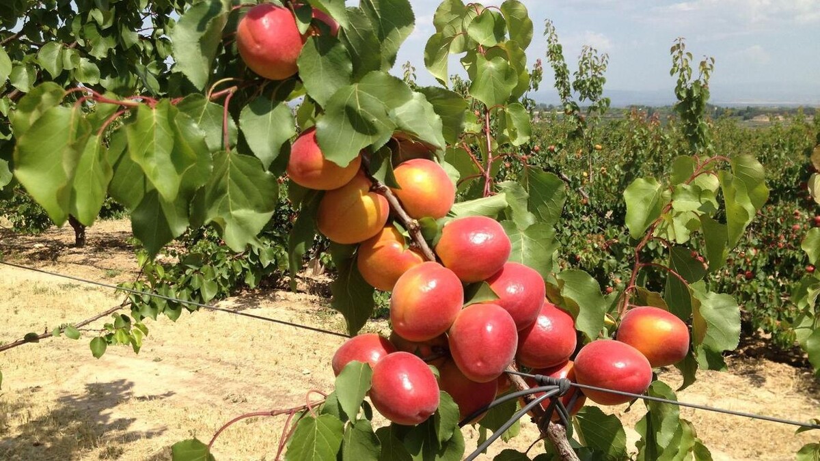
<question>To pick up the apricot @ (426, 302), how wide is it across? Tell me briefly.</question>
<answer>For the apricot @ (426, 302), the width is 4.9 centimetres.</answer>
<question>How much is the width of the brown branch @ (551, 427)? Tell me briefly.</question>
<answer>Edge to edge, the brown branch @ (551, 427) spans 1.1 centimetres.</answer>
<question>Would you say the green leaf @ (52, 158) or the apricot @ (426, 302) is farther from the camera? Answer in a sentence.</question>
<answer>Of the green leaf @ (52, 158) and the apricot @ (426, 302), the one farther from the camera is the apricot.</answer>
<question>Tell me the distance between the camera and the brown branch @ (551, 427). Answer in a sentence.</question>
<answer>Measured from the camera, the brown branch @ (551, 427) is 69.5 centimetres away.</answer>
